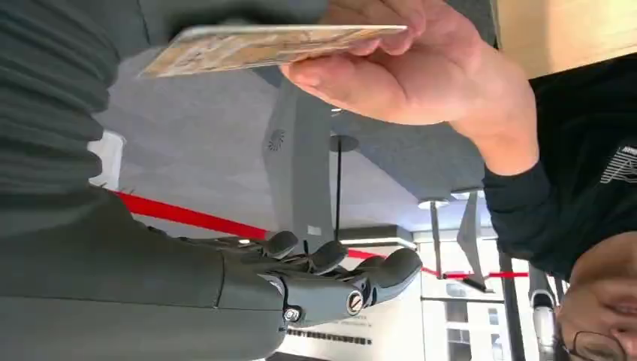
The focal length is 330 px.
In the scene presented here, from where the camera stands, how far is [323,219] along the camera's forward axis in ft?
3.954

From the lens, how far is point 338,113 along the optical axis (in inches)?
84.43

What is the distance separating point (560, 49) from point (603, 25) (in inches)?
1.78

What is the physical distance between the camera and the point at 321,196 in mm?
1233

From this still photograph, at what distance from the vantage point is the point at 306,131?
4.196 ft

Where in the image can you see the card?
[263, 47]

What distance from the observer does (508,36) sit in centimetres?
39.7

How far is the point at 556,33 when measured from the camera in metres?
0.389

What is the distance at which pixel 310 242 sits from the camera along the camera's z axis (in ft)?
3.708

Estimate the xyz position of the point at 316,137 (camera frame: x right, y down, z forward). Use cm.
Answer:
(-1.0, -18.2, 130.7)

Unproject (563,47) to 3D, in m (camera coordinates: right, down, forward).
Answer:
(0.311, -0.173, 0.409)

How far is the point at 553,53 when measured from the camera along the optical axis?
1.376 feet
